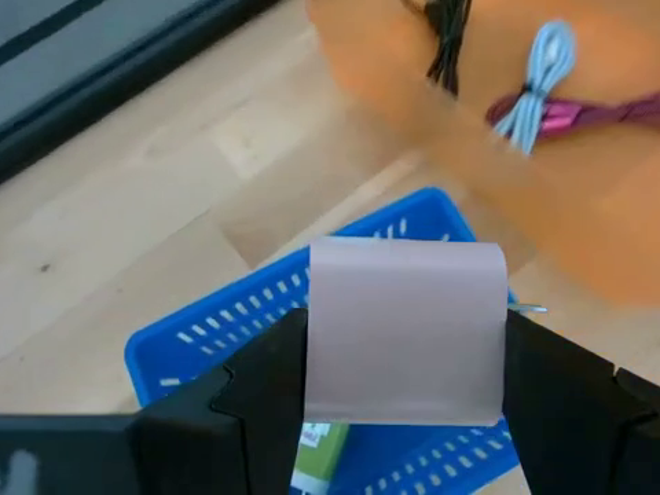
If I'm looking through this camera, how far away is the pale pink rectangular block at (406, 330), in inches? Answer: approximately 3.6 in
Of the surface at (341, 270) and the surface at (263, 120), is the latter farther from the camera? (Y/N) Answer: Y
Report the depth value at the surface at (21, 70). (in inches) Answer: approximately 10.4 in
